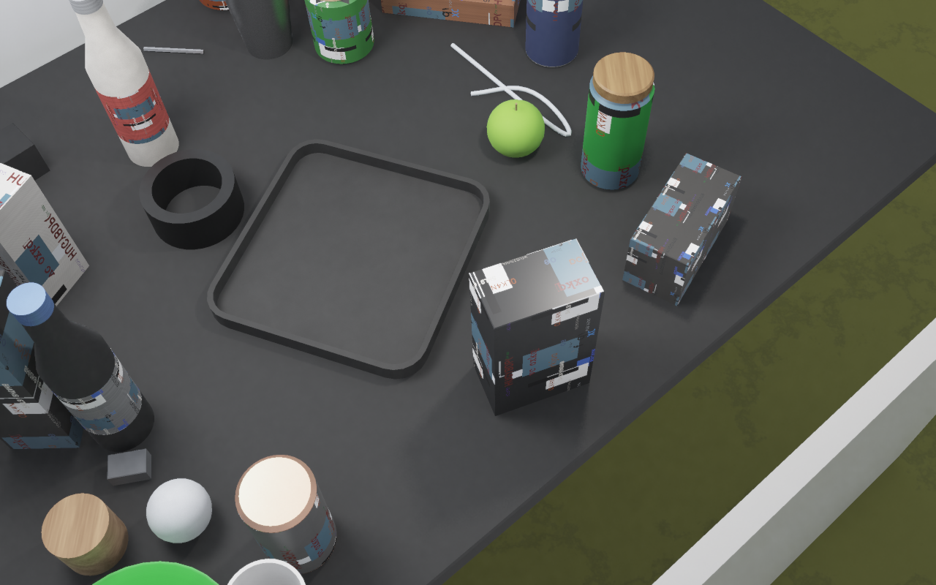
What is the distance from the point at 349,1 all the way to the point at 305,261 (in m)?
0.318

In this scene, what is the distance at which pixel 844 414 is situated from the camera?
2.148ft

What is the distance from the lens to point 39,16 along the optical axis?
3.995 feet

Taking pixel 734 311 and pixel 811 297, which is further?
pixel 811 297

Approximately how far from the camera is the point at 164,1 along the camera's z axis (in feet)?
4.189

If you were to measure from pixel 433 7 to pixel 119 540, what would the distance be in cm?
73.7

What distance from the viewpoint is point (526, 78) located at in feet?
3.880

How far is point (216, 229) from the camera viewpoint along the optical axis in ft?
3.431

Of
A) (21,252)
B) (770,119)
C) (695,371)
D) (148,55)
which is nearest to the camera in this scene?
(21,252)

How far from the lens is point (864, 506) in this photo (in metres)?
1.564

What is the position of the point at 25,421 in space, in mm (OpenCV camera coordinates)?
(-404, 118, 885)

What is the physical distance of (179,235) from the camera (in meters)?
1.038

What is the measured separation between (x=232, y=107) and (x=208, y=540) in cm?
53.7

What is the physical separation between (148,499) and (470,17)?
0.701m

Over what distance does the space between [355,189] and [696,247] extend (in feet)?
1.272

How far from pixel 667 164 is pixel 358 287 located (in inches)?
14.97

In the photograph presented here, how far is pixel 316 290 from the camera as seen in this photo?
1.022 metres

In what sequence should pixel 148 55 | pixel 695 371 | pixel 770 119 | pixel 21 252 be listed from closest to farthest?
pixel 21 252 < pixel 770 119 < pixel 148 55 < pixel 695 371

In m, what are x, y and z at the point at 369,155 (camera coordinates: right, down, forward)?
(-0.112, -0.156, 1.098)

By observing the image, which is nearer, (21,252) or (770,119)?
(21,252)

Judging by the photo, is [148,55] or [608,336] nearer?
[608,336]

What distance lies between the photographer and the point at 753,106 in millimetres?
1148

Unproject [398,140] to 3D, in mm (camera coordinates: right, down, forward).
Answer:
(-82, -179, 1136)
